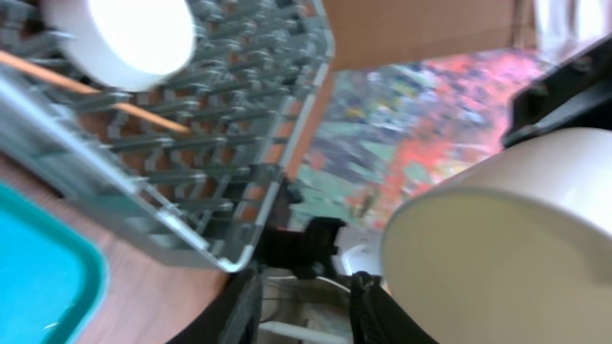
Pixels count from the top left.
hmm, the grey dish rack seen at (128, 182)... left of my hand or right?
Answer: Left
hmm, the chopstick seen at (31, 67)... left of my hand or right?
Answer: Left
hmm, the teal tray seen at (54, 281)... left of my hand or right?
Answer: Left
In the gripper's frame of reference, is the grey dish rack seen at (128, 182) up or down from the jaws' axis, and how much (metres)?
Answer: 0.040 m down
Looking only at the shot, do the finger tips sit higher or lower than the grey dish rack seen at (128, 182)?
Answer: Lower
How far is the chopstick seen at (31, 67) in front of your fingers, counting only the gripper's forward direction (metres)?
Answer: About 0.175 m
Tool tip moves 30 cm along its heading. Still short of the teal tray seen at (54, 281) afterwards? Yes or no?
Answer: No
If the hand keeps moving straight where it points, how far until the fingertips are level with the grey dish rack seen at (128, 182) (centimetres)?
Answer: About 14.2 cm
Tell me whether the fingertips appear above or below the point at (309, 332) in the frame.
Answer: Above
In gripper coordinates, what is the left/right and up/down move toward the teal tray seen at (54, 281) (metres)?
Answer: 0.228 m left; 0.138 m down
